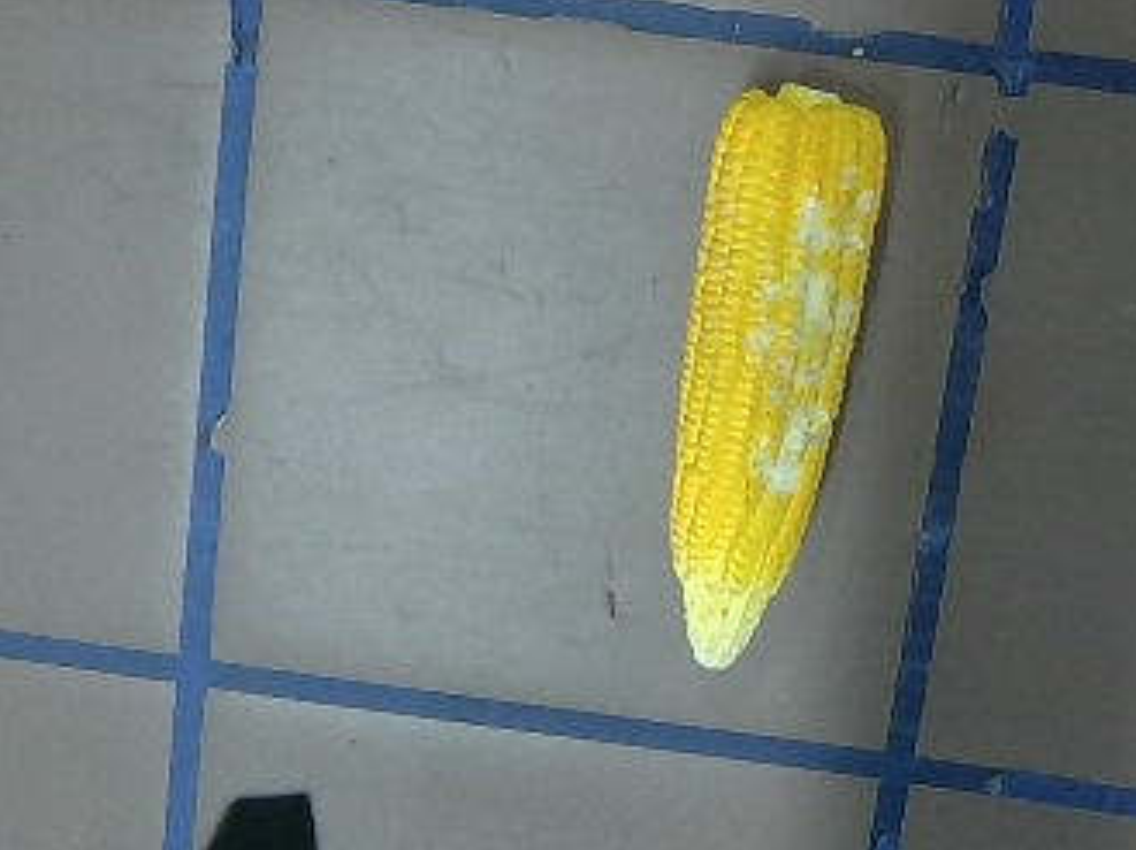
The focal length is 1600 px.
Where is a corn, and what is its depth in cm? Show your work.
Position in the image: (792, 195)
Edge pixels: (721, 669), (810, 92)
Apparent size = √((810 − 721)² + (669 − 92)²) = 584 px
Actual size ≈ 18.2 cm
Distance from the camera = focal length × actual size / apparent size = 1600 × 18.2 / 584 = 49.9 cm
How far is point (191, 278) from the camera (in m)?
0.52
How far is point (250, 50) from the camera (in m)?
0.50
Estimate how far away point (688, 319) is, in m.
0.48
